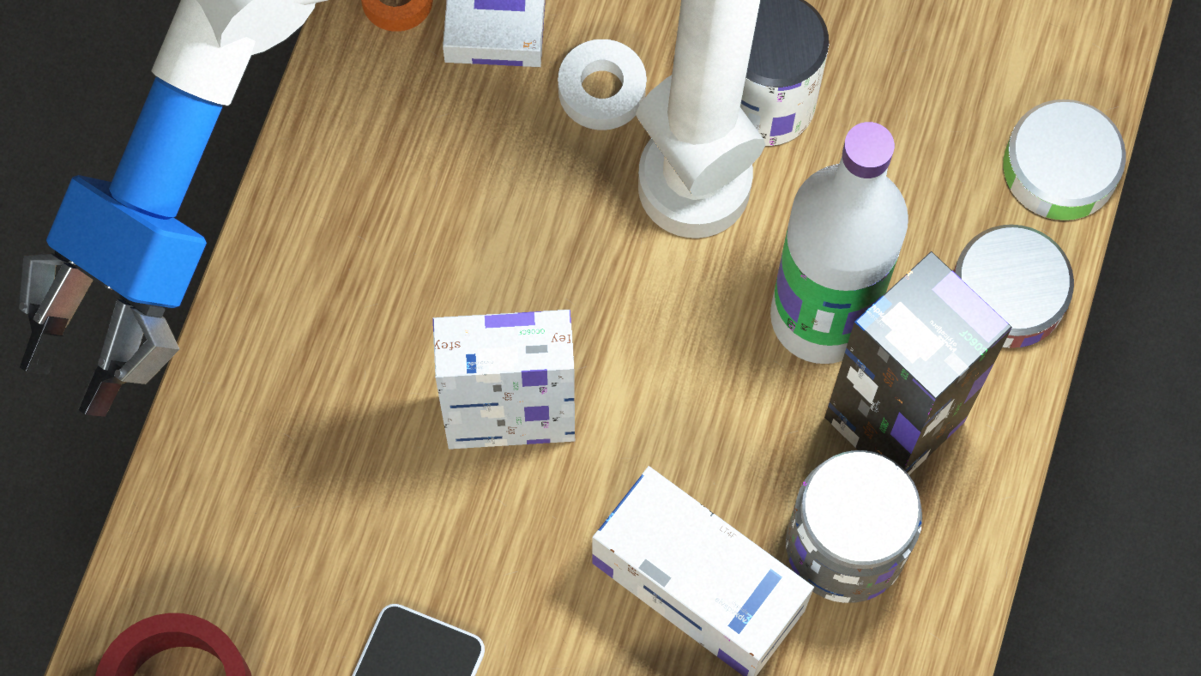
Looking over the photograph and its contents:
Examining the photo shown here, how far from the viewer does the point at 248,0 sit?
1.333 m

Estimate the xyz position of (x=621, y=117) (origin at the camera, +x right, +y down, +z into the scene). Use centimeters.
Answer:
(1.6, -16.2, 177.5)

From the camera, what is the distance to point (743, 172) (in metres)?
1.693

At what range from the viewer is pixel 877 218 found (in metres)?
1.522

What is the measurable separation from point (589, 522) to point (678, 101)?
30.6 cm

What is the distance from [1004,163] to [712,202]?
222 mm

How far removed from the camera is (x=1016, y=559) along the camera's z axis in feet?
5.513

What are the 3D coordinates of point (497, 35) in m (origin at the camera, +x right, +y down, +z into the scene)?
(-0.077, -0.224, 1.781)

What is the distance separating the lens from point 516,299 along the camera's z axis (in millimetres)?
1742

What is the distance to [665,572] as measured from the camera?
160.0cm

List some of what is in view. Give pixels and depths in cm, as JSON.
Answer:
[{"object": "box", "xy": [700, 573], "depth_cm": 160.0}]

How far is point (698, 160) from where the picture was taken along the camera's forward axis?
5.383ft

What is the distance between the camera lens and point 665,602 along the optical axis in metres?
1.625

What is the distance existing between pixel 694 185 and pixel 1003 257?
0.236m

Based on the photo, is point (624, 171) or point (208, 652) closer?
point (208, 652)

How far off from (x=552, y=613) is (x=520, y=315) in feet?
0.754

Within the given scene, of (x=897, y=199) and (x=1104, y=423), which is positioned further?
(x=1104, y=423)

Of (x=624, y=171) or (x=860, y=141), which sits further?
(x=624, y=171)
